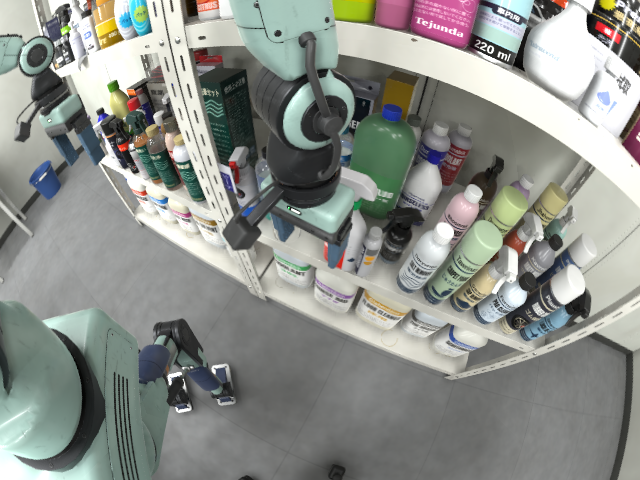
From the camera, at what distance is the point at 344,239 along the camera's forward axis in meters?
0.296

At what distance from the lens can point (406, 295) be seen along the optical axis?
512 mm

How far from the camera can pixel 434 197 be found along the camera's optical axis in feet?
1.720

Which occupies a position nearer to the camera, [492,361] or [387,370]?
[492,361]

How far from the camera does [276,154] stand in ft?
0.681

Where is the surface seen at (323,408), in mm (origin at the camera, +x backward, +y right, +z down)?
(-796, 13, 613)

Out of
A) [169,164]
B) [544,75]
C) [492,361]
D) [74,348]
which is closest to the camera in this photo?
[544,75]

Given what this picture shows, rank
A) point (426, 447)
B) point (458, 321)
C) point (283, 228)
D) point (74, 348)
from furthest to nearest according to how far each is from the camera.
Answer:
point (426, 447), point (458, 321), point (283, 228), point (74, 348)

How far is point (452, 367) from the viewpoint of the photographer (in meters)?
0.789

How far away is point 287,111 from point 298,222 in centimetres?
15.1

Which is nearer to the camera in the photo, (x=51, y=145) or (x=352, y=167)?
(x=352, y=167)

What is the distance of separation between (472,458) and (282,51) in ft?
4.233

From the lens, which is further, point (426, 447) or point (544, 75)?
point (426, 447)

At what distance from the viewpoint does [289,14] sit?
0.099m

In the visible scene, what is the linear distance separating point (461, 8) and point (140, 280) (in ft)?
4.618

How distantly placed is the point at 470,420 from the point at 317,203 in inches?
43.49

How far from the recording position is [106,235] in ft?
3.854

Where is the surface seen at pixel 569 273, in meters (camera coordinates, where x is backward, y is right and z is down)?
(-0.287, 0.425, 0.057)

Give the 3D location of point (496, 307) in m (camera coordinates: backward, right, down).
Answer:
(-0.409, 0.346, 0.132)

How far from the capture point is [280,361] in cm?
89.3

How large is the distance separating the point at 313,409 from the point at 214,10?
3.561 feet

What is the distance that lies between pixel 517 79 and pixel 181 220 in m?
1.165

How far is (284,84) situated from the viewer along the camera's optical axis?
14.4cm
